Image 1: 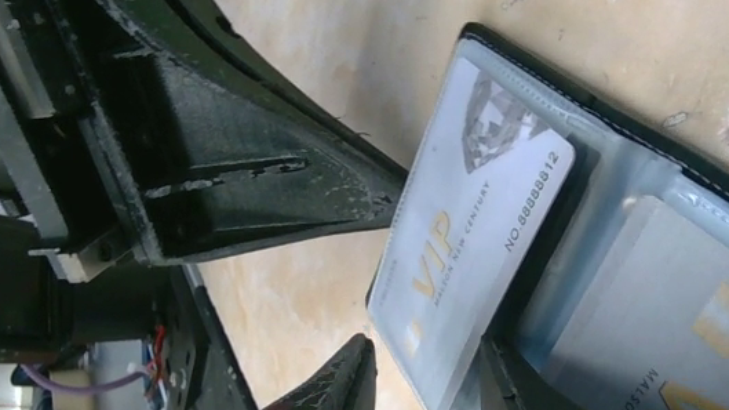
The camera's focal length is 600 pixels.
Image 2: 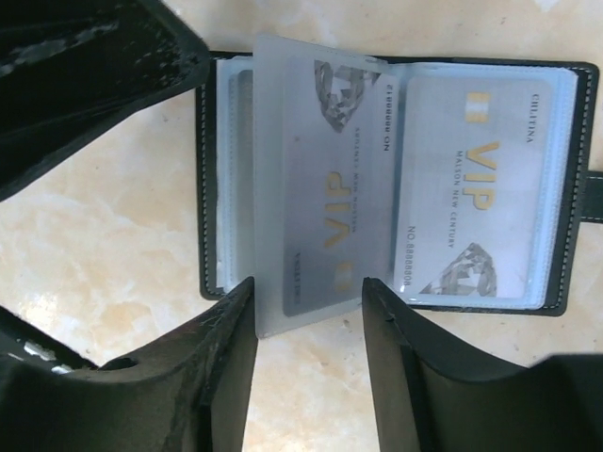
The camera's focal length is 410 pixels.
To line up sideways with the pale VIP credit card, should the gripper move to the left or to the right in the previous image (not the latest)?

Right.

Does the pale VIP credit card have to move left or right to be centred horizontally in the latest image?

Left.

